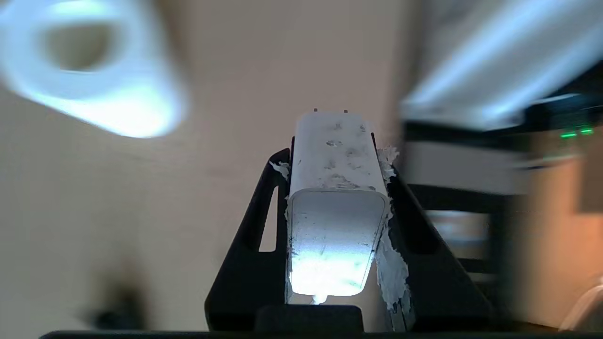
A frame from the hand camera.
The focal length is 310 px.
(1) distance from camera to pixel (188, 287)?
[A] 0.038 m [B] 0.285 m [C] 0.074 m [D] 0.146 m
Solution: B
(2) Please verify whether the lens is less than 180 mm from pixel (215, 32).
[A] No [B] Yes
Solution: A
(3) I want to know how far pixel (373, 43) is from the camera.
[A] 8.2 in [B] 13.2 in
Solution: B
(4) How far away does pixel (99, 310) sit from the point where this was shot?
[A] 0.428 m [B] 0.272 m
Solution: B
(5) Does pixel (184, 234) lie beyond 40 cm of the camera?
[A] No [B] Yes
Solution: A
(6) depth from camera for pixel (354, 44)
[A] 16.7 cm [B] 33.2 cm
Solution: B
